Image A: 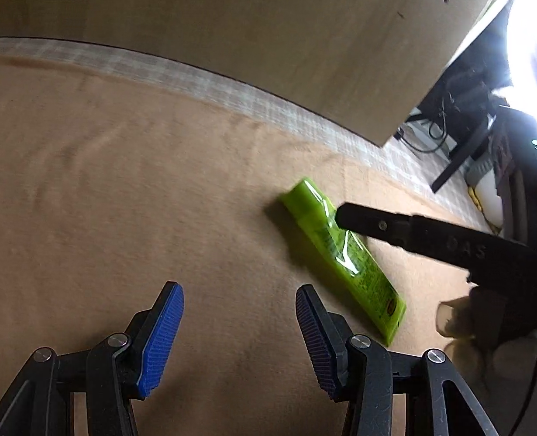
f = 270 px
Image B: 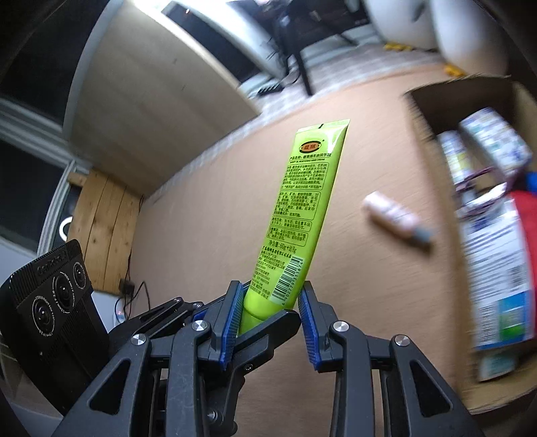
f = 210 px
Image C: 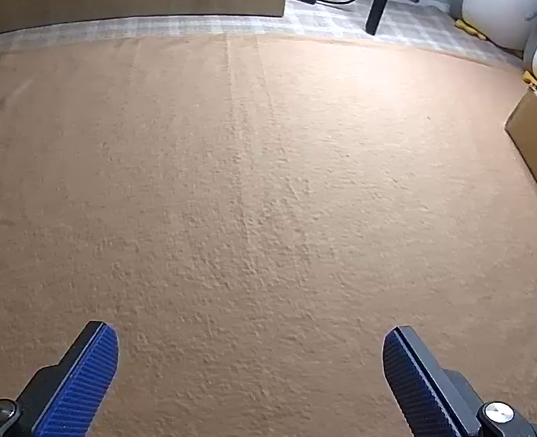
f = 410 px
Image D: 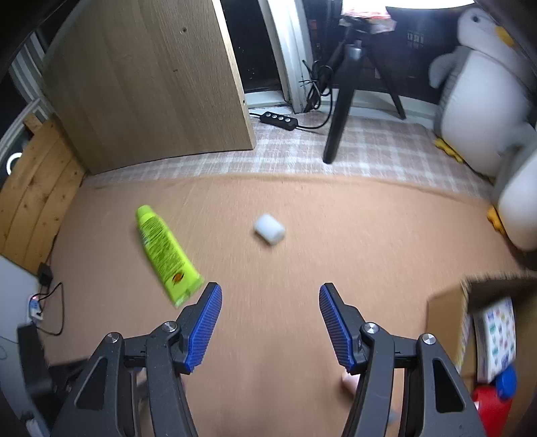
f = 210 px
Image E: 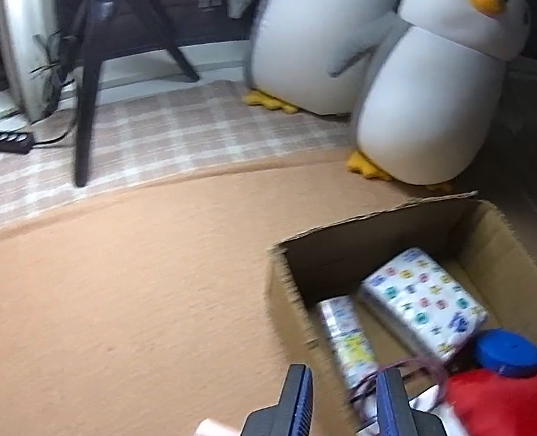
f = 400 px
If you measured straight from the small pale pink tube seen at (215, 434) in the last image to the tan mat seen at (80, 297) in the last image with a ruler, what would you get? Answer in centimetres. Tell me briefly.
Around 13.8 centimetres, point to point.
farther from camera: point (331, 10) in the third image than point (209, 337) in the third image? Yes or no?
Yes
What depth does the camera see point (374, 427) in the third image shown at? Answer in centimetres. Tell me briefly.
21.6 centimetres.
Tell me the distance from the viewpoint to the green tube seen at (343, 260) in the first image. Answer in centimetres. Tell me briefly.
About 18.9 centimetres.
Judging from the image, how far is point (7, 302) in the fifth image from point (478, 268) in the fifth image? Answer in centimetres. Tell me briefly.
That's roughly 35.8 centimetres.
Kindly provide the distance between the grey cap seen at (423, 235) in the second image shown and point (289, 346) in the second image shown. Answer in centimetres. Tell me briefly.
Close to 17.1 centimetres.
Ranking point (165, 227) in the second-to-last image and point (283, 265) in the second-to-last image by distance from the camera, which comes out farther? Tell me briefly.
Looks like point (165, 227) in the second-to-last image.
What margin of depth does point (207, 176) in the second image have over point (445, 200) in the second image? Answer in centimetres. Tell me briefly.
Around 27.9 centimetres deeper.
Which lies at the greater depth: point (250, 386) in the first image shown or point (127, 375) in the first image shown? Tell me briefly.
Point (250, 386) in the first image shown is further.
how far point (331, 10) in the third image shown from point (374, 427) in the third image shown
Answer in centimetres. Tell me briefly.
They're about 48.9 centimetres apart.
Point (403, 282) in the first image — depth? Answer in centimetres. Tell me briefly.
Close to 23.0 centimetres.
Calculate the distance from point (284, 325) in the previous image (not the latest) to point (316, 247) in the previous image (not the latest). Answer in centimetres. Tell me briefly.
I get 8.3 centimetres.
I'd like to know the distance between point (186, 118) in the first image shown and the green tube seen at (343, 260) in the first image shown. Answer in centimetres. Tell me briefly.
About 16.5 centimetres.
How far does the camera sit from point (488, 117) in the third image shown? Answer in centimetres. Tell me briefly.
It's about 40.4 centimetres away.
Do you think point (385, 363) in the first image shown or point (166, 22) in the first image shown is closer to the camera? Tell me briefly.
Looks like point (385, 363) in the first image shown.
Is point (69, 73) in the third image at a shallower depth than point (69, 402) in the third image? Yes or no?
No
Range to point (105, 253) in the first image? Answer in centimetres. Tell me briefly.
Approximately 13.5 centimetres.
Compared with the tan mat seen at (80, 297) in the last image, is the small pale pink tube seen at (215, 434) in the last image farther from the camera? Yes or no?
No
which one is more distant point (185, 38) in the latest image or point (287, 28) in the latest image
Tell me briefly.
Point (185, 38) in the latest image is deeper.
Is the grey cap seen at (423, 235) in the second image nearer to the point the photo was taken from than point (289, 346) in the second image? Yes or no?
Yes
